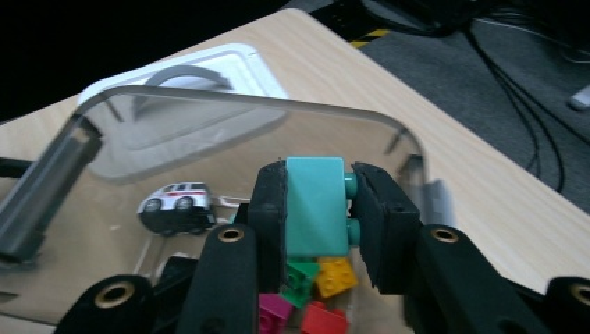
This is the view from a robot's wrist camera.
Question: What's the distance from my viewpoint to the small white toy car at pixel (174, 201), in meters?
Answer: 0.26 meters

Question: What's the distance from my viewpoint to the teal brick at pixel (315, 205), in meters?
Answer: 0.09 meters

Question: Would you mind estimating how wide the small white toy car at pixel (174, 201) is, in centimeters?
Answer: 6 centimeters

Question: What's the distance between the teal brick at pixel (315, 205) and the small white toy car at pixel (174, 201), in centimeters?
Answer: 20 centimeters

